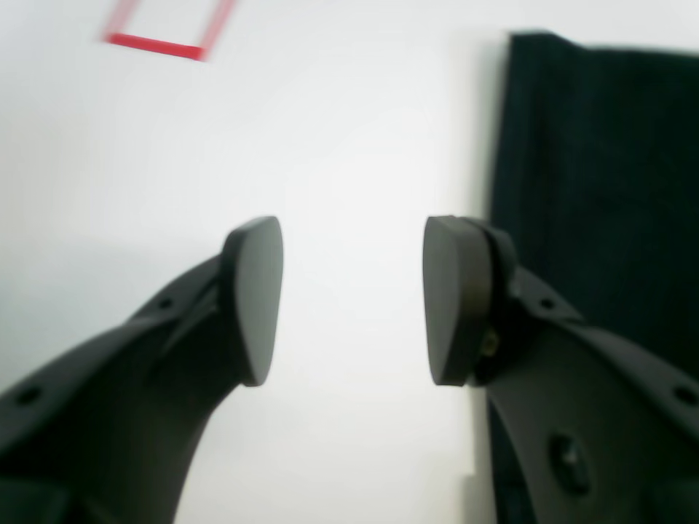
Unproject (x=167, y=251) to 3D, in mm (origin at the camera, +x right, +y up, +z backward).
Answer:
(-104, 6, -232)

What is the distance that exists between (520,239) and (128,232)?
222mm

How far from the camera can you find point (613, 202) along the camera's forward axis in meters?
0.20

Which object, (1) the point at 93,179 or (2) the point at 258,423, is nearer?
(2) the point at 258,423

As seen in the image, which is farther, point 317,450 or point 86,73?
point 86,73

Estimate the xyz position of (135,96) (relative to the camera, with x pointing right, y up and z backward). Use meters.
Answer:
(-0.142, 0.111, -0.269)

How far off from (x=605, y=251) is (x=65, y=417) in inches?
8.48

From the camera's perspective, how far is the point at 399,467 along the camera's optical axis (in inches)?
7.18

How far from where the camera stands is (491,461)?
175mm

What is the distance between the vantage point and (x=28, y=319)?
0.23 meters

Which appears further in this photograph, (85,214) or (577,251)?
(85,214)

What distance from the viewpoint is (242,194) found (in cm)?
23.6

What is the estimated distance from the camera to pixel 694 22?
0.22m

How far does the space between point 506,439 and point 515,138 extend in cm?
15.2

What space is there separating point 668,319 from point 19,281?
351 millimetres

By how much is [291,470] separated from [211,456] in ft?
0.14

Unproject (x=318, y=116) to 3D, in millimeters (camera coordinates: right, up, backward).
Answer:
(-19, 89, -244)

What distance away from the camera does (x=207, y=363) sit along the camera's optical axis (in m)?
0.08

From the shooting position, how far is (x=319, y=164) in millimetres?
234

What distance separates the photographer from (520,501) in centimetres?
16.5

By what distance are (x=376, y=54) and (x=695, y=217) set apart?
19.9cm
